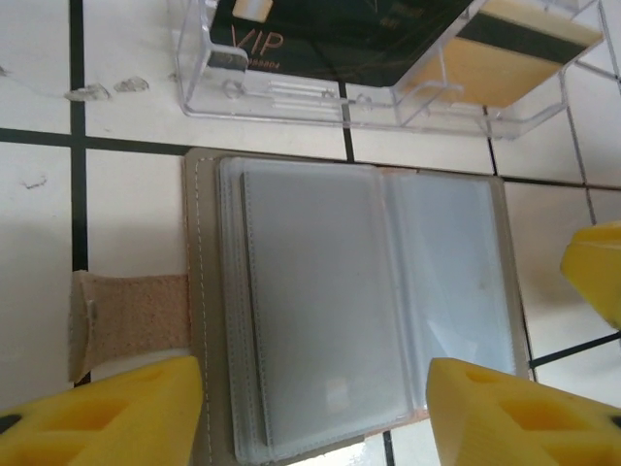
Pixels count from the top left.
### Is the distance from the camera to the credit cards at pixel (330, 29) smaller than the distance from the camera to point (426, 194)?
Yes

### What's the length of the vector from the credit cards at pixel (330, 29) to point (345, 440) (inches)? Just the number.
5.6

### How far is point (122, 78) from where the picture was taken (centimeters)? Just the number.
12.2

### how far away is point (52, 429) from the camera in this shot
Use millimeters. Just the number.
63

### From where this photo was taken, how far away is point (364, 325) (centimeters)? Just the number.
13.8

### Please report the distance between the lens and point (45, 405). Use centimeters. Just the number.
6.9

